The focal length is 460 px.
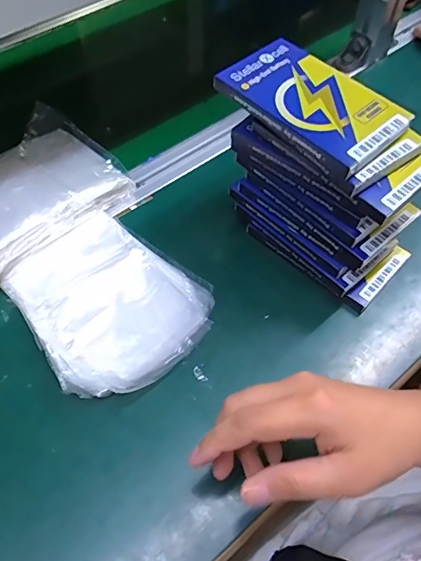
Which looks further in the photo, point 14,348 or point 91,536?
point 14,348

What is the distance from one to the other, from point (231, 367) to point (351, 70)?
1.483ft

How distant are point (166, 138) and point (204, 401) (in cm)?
81.6

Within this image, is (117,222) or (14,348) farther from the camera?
(117,222)

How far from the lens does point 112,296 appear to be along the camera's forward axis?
0.40 m

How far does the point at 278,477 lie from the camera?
0.828 ft

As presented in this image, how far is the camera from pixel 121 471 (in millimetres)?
329

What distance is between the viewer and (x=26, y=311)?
390mm

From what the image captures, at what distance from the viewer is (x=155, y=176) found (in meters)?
0.50

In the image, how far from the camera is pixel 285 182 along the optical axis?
0.39 metres

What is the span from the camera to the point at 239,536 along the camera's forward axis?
1.025 ft

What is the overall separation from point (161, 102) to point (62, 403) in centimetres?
79.3

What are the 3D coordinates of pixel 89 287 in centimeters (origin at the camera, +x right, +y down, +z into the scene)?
(-10.6, 0.6, 39.9)

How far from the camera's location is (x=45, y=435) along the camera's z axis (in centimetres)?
34.7

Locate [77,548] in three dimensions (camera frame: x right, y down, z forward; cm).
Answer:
(-9.1, 18.3, 30.7)

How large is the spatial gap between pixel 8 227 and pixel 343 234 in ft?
0.94

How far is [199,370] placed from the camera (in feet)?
1.23

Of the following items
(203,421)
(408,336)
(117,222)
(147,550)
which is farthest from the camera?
(117,222)

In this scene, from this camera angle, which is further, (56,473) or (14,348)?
(14,348)

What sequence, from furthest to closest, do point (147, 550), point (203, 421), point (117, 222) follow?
1. point (117, 222)
2. point (203, 421)
3. point (147, 550)

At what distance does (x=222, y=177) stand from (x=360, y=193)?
180 mm

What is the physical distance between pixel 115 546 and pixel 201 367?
141 millimetres

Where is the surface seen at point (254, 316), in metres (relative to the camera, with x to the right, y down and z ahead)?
(0.039, 0.032, 0.404)
